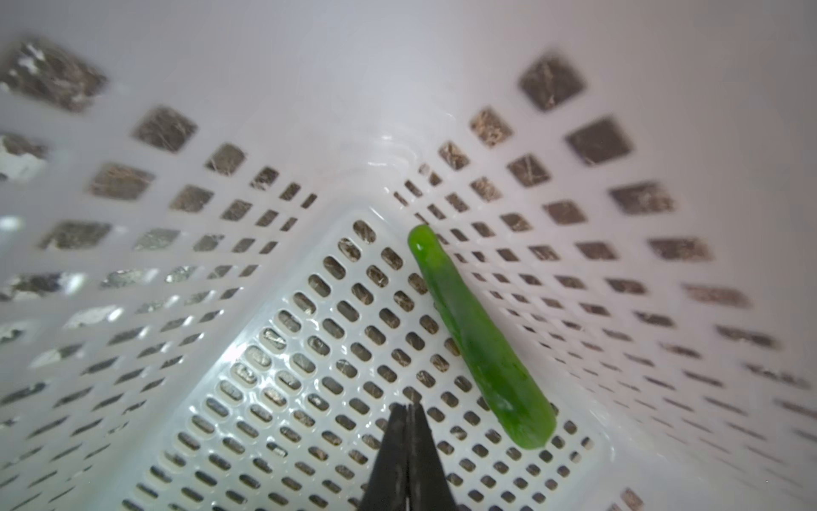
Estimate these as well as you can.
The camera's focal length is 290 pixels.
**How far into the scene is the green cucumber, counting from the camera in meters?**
0.121 meters

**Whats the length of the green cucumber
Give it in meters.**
0.100 meters

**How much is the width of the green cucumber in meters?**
0.019 meters

